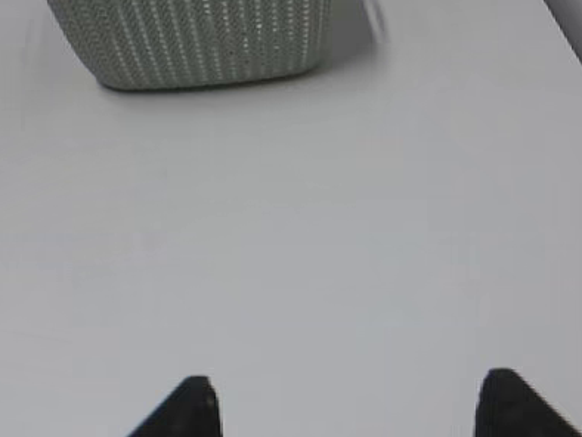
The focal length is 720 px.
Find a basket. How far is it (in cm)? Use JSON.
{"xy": [151, 19], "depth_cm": 47.5}
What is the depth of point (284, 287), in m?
0.422
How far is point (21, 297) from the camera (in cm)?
41.7
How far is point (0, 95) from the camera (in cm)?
52.5
